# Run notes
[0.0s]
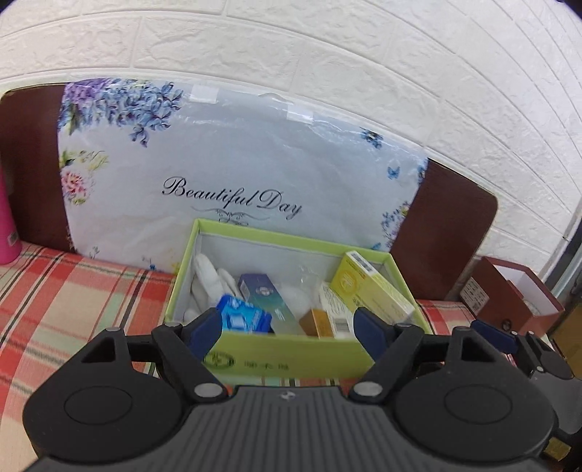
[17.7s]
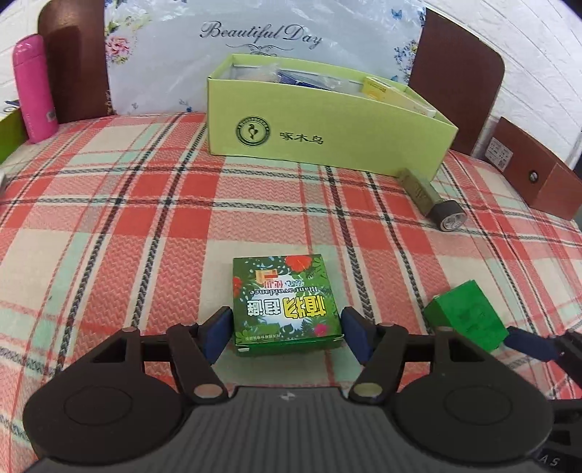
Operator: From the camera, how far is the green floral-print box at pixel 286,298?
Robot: 145 mm
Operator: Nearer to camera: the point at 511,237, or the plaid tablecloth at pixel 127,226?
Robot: the plaid tablecloth at pixel 127,226
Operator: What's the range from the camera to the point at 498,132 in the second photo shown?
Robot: 408 mm
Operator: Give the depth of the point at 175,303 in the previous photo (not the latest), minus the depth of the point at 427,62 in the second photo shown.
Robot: -104 mm
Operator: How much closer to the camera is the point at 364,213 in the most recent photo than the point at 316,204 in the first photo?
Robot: 88 mm
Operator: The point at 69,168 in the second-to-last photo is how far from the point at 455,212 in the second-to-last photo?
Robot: 568 mm
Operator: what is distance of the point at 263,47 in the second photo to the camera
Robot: 311 mm
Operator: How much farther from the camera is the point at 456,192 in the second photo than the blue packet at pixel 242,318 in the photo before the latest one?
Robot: 63 mm
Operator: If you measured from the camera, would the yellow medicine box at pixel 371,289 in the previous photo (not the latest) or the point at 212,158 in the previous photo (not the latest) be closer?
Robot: the point at 212,158 in the previous photo (not the latest)
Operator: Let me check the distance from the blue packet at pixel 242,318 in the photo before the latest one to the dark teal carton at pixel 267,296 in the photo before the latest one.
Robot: 83 mm
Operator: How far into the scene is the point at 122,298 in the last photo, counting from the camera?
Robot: 157 mm
